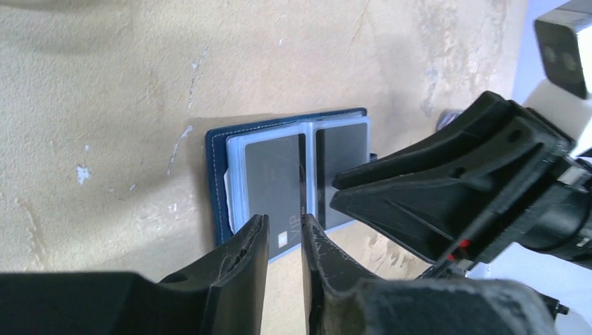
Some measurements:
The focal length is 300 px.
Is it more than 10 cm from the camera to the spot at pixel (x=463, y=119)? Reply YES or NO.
YES
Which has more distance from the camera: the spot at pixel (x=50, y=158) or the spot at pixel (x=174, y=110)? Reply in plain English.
The spot at pixel (x=174, y=110) is more distant.
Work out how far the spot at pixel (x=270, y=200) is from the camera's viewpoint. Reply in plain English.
Estimated at 20.3 cm.
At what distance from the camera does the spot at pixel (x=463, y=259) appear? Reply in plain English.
Around 18.8 cm.
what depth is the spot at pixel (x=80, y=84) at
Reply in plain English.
13.3 cm or so.
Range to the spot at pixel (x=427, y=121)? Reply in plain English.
About 36.2 cm.
